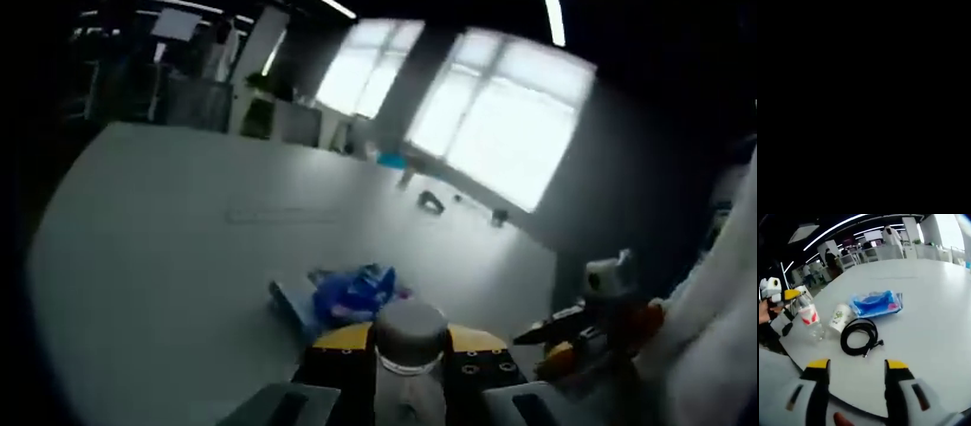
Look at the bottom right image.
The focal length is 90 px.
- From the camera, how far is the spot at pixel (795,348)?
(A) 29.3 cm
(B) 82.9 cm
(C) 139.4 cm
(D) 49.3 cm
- (A)
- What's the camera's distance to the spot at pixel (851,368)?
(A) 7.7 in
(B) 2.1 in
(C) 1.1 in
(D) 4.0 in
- (A)
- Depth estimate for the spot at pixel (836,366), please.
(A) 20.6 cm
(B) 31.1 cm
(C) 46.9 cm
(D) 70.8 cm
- (A)
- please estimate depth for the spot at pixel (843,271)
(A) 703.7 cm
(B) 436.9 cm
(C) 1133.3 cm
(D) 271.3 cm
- (D)
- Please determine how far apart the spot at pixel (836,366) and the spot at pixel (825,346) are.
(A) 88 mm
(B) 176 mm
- (A)
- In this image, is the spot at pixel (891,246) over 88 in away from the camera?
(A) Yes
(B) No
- (B)
